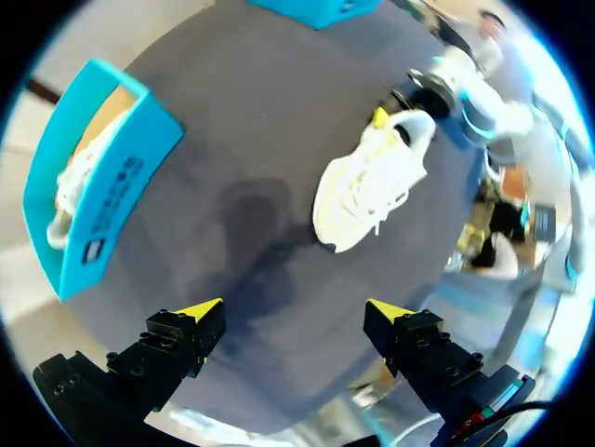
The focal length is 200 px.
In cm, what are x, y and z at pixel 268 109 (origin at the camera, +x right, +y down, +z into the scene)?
(-4.9, -20.9, 30.1)

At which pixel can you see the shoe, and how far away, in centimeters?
(367, 187), 26.1 centimeters

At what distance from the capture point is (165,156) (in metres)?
0.272

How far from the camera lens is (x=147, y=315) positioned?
0.935ft

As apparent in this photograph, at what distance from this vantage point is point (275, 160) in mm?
311

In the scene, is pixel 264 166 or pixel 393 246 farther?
pixel 393 246

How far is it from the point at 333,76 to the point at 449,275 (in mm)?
851

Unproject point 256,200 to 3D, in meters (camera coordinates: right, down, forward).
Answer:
(-0.064, -0.044, 0.311)

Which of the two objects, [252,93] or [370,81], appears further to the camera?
[370,81]

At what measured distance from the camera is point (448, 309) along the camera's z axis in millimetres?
540

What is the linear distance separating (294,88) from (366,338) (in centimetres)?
54.2

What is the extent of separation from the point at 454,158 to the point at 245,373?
752 millimetres

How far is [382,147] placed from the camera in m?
0.263

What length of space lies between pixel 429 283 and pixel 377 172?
0.341 m

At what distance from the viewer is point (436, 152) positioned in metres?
0.376

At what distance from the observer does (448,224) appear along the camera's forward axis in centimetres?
39.8

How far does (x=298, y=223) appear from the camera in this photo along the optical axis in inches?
12.84

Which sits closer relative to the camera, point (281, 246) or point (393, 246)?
point (281, 246)
